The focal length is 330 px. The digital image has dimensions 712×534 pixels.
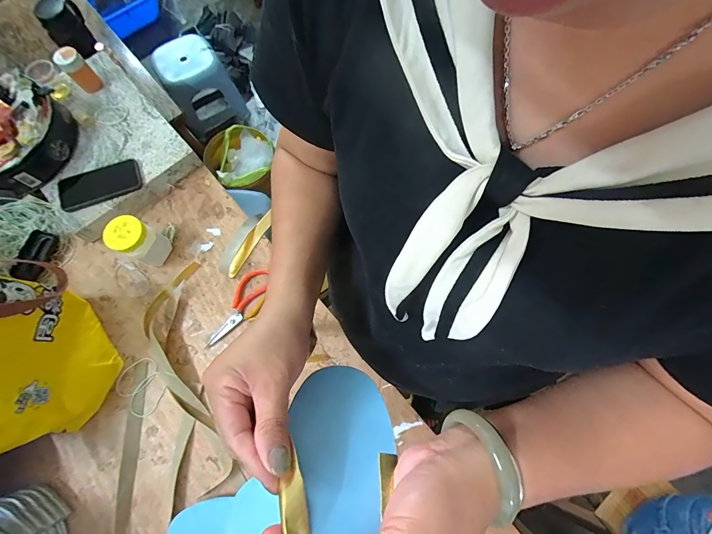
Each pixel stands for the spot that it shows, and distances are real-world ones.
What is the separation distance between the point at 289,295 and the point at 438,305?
0.132 meters

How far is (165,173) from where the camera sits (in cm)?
73.2

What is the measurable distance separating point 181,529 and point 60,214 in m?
0.652

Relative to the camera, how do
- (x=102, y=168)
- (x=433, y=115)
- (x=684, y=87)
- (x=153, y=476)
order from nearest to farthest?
(x=684, y=87)
(x=433, y=115)
(x=153, y=476)
(x=102, y=168)

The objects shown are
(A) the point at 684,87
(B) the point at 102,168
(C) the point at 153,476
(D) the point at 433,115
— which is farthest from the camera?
(B) the point at 102,168

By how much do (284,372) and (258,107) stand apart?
172.2 centimetres

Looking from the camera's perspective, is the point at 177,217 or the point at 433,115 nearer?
the point at 433,115

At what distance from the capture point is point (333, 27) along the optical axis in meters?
0.190

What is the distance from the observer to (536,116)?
0.520ft

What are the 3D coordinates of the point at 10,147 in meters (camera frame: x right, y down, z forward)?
(-0.714, -0.247, 0.685)

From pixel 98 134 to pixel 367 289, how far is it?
0.804m

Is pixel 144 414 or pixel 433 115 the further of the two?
pixel 144 414

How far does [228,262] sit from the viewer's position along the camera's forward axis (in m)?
0.700

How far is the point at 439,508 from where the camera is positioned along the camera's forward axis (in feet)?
0.604

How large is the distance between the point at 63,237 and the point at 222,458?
0.585 metres

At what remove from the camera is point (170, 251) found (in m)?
0.729

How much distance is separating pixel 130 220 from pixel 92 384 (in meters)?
0.303

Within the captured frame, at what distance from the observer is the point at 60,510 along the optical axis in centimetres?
57.0

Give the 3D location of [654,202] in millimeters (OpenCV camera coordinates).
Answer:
(118, -26, 132)

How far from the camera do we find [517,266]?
17.2cm

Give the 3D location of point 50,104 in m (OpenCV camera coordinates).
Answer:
(-0.646, -0.343, 0.701)

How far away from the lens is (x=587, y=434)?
22.8 cm

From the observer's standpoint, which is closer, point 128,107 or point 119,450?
point 119,450
